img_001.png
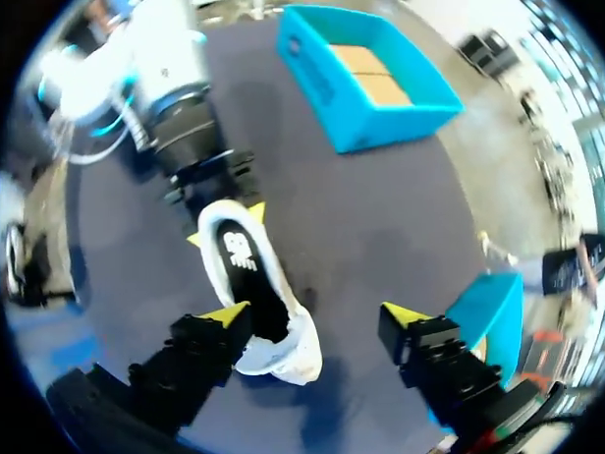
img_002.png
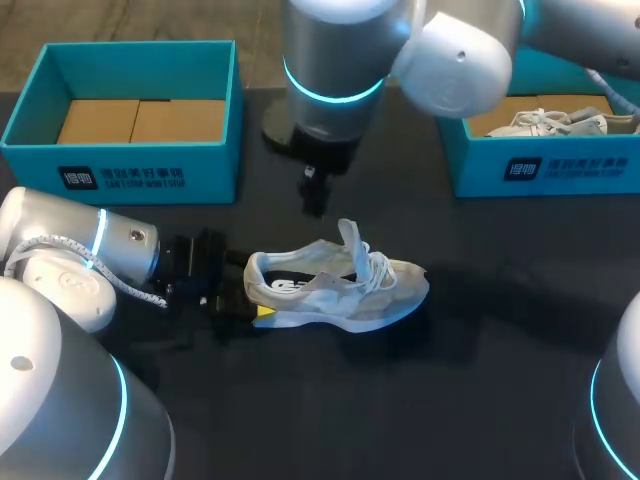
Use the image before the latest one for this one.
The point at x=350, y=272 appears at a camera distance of 33.9 cm.
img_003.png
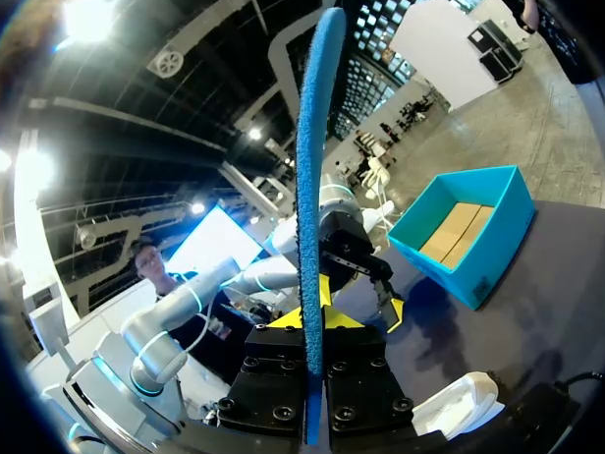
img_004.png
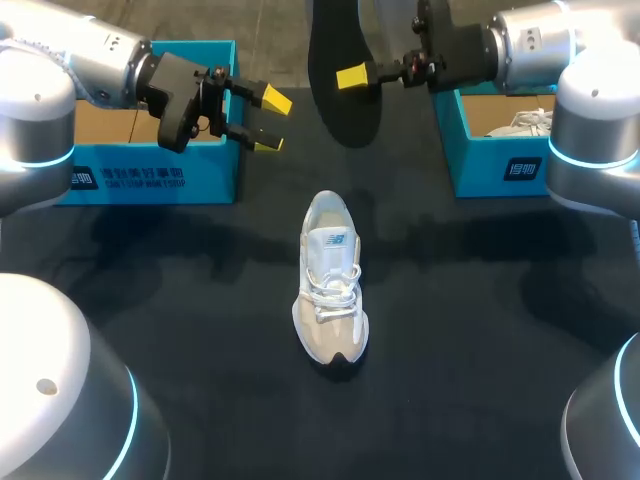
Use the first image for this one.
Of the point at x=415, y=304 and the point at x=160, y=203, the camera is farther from the point at x=415, y=304.
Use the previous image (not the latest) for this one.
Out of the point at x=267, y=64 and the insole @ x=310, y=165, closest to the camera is the insole @ x=310, y=165.
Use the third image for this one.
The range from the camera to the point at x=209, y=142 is 547.5 cm.
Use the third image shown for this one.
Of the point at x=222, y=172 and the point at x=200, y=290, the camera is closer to the point at x=200, y=290.
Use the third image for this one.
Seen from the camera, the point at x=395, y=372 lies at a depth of 35.2 cm.
